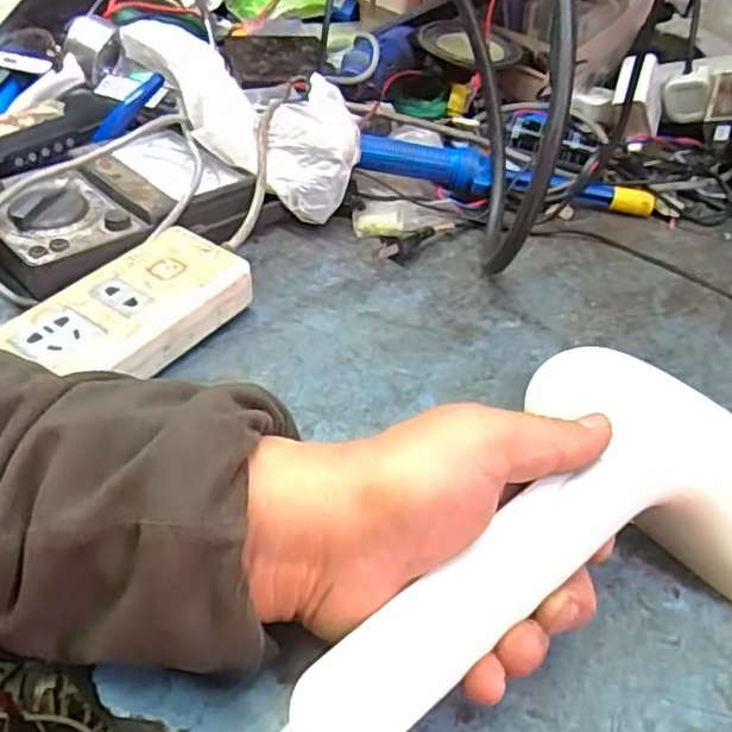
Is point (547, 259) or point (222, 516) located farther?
point (547, 259)

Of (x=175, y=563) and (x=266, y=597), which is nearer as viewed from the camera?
(x=175, y=563)

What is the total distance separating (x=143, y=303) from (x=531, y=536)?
250 millimetres

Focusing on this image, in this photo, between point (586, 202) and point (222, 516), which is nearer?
point (222, 516)

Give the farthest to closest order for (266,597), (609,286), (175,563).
1. (609,286)
2. (266,597)
3. (175,563)

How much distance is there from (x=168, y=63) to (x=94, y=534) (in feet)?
1.289

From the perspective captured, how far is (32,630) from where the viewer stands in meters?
0.266

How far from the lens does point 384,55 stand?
642 mm

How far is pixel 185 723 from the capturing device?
276mm

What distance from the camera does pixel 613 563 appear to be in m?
0.334

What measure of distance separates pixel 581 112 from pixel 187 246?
41.2cm

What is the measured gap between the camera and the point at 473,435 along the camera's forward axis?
0.857 ft

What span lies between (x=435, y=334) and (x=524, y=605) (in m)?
0.220

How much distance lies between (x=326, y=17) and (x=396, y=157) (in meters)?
0.378

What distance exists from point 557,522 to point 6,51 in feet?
2.111

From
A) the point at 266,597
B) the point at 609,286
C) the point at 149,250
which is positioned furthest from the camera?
the point at 609,286

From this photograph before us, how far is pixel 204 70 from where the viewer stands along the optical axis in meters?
0.517

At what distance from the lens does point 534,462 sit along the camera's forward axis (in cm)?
27.2

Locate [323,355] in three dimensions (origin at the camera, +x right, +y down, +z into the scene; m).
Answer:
(-0.025, -0.006, 0.437)

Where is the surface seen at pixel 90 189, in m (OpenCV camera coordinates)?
(-0.187, -0.120, 0.488)

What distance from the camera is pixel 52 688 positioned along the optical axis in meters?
1.000

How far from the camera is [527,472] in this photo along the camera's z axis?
0.275 meters

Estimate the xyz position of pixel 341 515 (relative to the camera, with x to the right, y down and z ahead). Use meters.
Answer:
(-0.008, 0.051, 0.250)
